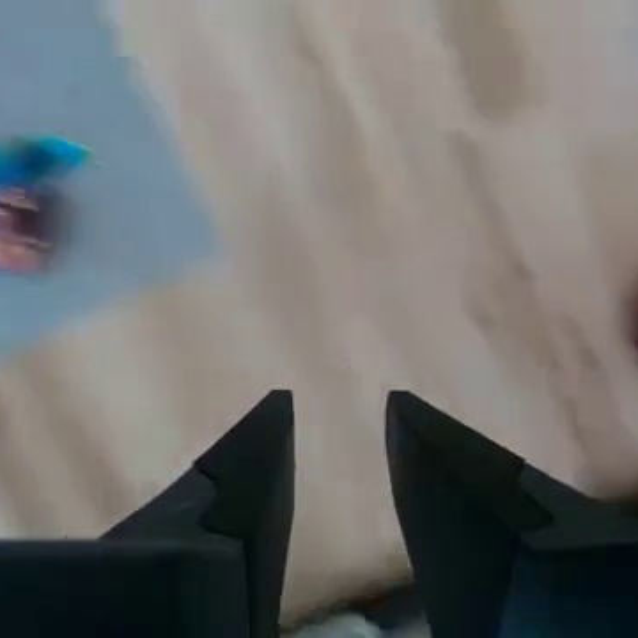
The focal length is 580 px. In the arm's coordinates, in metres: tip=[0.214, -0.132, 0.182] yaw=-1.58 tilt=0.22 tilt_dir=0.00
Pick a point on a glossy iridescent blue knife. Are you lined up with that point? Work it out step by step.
Glossy iridescent blue knife: pixel (29, 160)
Spot straight below the gripper: (313, 304)
Gap right in the picture ~ -0.141 m
Gap up in the picture ~ 0.071 m
Picture right, in the arm's axes = (cos(yaw), sin(yaw)) = (cos(-1.58), sin(-1.58)) = (-0.009, -1.000)
Picture up, in the arm's axes = (-sin(yaw), cos(yaw)) = (1.000, -0.009)
Move = gap right * picture right + gap up * picture up = -0.141 * (-0.009, -1.000) + 0.071 * (1.000, -0.009) = (0.072, 0.140) m
Target = tip + move = (0.214, -0.132) + (0.072, 0.140) = (0.286, 0.008) m
Distance to move = sqrt(0.072**2 + 0.140**2) = 0.157 m
Lined up (within 0.02 m)? 0.157 >= 0.02, so no
